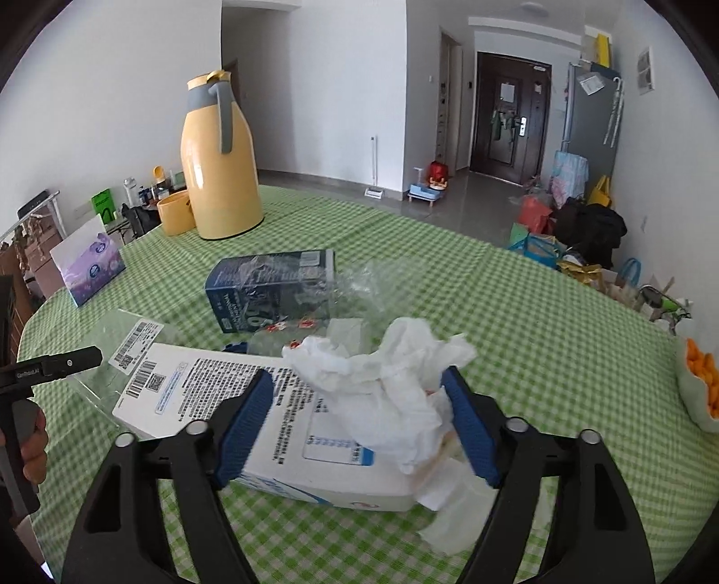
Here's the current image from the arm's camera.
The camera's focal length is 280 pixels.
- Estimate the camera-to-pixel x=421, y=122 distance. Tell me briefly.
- Maybe 95.4 in.
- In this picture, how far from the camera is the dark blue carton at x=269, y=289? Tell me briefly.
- 10.1 in.
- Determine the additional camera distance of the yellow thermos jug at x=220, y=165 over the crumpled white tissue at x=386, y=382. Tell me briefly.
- About 11.0 in further away.
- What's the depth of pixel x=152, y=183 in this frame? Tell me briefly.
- About 70.9 in.
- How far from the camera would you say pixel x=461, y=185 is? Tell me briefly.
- 128.6 in or so.
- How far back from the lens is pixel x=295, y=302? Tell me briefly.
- The camera is 10.4 in from pixel x=295, y=302.
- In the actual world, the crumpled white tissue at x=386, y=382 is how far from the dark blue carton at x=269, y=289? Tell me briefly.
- Around 7.1 in.
